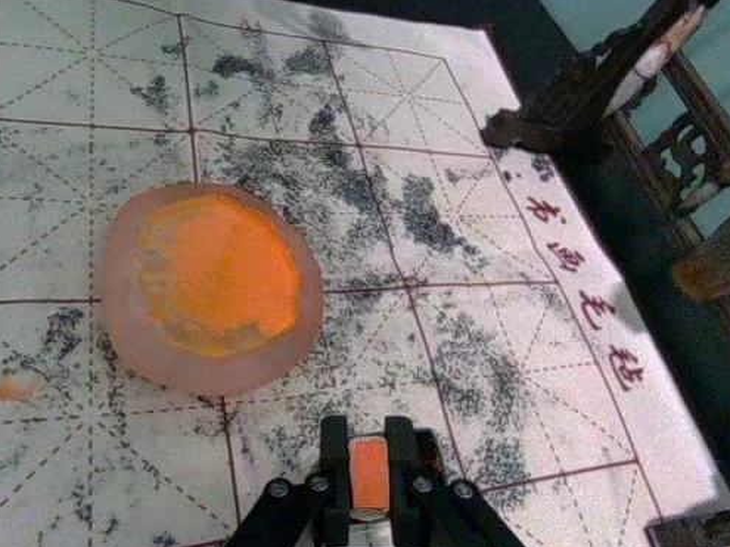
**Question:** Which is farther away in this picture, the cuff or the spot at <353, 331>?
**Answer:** Not found

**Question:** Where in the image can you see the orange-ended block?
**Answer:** <370, 478>

